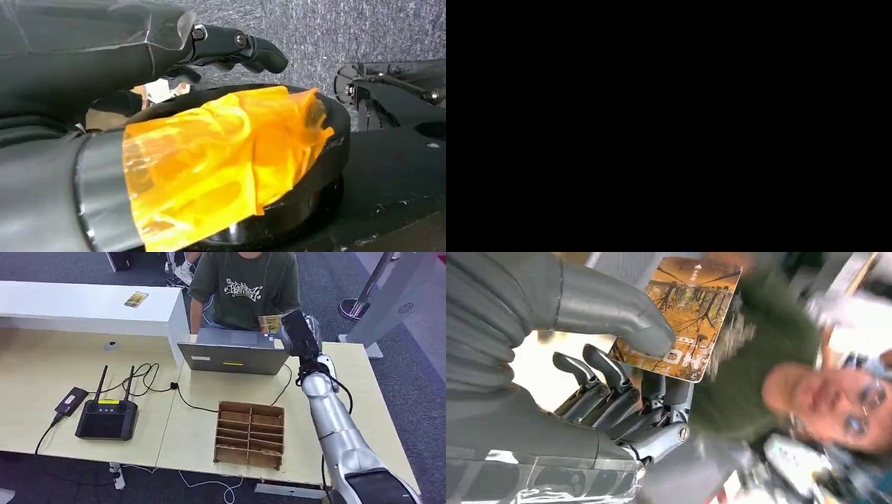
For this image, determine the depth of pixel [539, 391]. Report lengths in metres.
0.447 m

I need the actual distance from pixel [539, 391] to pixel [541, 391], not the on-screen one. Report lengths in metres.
0.004 m

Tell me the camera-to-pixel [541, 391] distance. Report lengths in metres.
0.450 m

